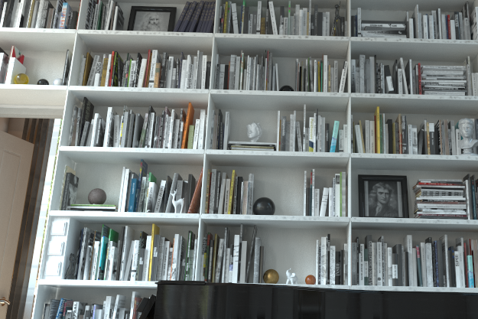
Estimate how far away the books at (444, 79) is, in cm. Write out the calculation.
Edge pixels: (422, 78), (460, 78)
Physical size ≈ 23.9 cm
Apparent size = 460 - 422 = 38 px
Focal length ≈ 680 px
Depth = focal length * physical size / apparent size = 680 * 23.9 / 38 = 427.7 cm
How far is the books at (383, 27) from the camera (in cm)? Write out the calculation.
Edge pixels: (360, 26), (405, 27)
Physical size ≈ 29.3 cm
Apparent size = sqrt((405 - 360)^2 + (27 - 26)^2) = 45 px
Depth = focal length * physical size / apparent size = 680 * 29.3 / 45 = 442.8 cm
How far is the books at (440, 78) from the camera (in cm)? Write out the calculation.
Edge pixels: (422, 78), (461, 79)
Physical size ≈ 25.1 cm
Apparent size = sqrt((461 - 422)^2 + (79 - 78)^2) = 39 px
Depth = focal length * physical size / apparent size = 680 * 25.1 / 39 = 437.6 cm
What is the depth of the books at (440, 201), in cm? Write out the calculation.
Edge pixels: (415, 200), (465, 201)
Physical size ≈ 29.9 cm
Apparent size = sqrt((465 - 415)^2 + (201 - 200)^2) = 50 px
Depth = focal length * physical size / apparent size = 680 * 29.9 / 50 = 406.6 cm
